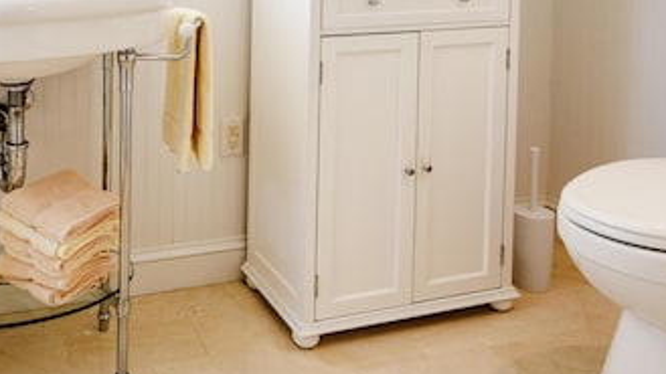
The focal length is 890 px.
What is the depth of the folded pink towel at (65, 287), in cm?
191.4
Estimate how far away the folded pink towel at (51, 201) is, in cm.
193.3
